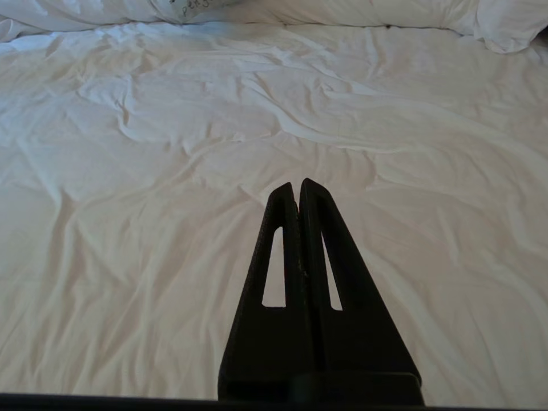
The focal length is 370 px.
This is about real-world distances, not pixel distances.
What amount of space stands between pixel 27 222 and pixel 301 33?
2.802 ft

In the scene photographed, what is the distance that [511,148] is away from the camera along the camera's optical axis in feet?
2.039

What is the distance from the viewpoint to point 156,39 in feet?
3.351

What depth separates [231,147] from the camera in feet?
2.092

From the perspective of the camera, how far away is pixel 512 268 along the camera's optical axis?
443mm

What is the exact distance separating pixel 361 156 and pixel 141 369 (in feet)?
1.470

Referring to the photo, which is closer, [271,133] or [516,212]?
[516,212]

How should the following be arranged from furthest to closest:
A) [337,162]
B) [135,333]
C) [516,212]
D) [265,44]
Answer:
[265,44], [337,162], [516,212], [135,333]

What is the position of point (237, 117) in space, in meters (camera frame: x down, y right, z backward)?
(-0.169, -0.072, -0.714)

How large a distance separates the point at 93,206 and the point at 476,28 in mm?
1029

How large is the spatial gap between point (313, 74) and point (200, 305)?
2.070 ft

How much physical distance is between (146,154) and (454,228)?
48.6 cm

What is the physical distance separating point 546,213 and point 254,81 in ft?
1.964

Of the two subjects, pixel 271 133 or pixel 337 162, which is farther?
pixel 271 133

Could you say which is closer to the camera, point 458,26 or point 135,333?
point 135,333

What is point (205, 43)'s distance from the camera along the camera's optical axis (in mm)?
1001

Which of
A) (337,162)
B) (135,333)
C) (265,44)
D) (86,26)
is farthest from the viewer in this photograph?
(86,26)

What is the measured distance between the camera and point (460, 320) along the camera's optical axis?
397 mm

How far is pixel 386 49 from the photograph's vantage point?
0.957m

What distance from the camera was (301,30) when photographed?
1069 millimetres

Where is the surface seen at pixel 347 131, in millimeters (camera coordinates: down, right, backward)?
(-133, 131, -672)

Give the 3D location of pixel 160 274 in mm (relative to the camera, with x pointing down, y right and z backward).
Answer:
(83, -137, -438)

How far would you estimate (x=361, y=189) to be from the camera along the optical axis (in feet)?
1.815
